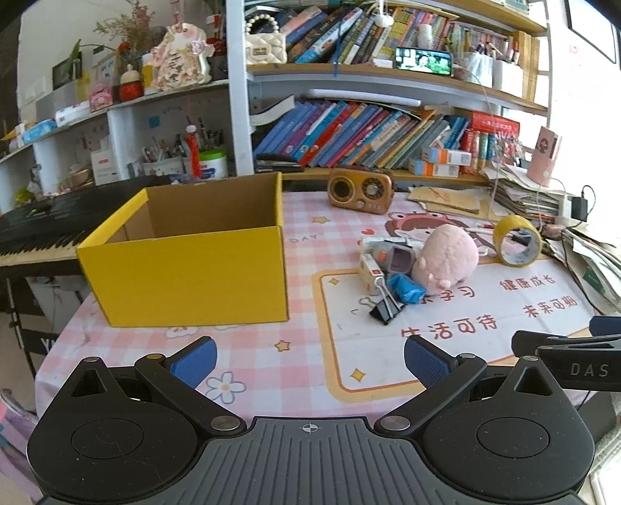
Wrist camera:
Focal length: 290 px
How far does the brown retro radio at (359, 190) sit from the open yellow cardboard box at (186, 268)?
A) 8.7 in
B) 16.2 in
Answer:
B
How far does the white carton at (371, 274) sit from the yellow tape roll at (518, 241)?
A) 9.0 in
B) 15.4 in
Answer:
B
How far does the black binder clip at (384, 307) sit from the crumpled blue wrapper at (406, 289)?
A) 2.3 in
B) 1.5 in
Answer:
B
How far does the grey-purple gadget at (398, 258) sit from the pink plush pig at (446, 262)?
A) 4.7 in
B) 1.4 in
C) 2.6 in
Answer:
C
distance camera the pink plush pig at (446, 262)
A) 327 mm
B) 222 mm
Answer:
A
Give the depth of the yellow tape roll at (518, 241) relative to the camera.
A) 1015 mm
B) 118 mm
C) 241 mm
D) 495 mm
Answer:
D
